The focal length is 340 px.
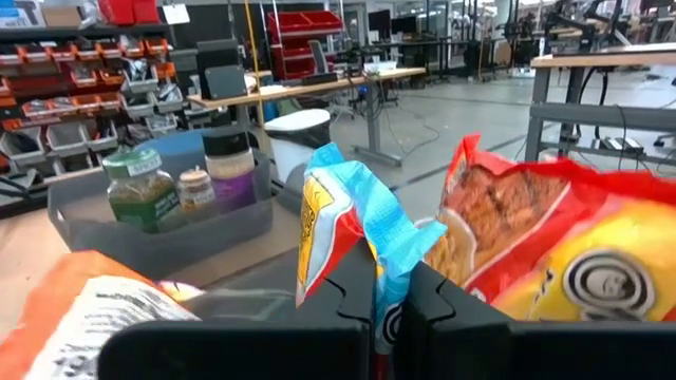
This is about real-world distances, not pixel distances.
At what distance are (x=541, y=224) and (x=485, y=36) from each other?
6.830 m

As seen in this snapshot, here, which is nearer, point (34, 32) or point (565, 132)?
point (34, 32)

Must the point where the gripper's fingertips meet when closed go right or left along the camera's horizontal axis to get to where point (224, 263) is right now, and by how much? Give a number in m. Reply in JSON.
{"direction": "left", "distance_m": 0.122}

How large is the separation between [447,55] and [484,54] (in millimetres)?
656

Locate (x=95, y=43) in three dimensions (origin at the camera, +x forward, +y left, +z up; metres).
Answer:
(1.761, 1.277, 0.773)

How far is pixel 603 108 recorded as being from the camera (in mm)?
1942

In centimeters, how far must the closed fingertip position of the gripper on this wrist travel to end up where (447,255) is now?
6.7

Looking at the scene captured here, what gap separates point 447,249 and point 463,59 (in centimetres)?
676.7

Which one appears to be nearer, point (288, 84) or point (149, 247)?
point (149, 247)

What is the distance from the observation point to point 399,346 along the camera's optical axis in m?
0.076

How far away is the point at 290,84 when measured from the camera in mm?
2425

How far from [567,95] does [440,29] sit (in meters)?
3.985

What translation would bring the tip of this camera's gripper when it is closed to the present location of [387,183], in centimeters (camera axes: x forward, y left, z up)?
(255.3, -35.6, 8.5)

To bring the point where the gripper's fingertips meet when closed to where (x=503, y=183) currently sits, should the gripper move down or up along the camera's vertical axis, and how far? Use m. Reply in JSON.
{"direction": "up", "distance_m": 0.022}

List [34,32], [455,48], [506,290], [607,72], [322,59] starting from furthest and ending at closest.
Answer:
[455,48], [322,59], [607,72], [34,32], [506,290]

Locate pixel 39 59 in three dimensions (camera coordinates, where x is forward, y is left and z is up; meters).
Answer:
(1.654, 1.472, 0.648)

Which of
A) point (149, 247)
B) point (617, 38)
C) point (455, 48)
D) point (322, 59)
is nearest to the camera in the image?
point (149, 247)

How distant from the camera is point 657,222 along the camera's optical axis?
0.328 feet

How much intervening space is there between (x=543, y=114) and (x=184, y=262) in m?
2.435

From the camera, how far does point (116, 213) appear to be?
30.2 centimetres

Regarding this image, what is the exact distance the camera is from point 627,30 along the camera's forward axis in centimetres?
217.5

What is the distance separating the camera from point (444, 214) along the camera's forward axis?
17.0 centimetres

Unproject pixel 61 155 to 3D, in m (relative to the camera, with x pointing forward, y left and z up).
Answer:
(1.815, 1.498, 0.194)

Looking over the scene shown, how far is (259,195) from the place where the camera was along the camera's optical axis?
1.199ft

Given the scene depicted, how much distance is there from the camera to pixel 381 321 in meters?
0.076

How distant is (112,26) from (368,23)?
4193 mm

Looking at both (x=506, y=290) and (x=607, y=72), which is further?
(x=607, y=72)
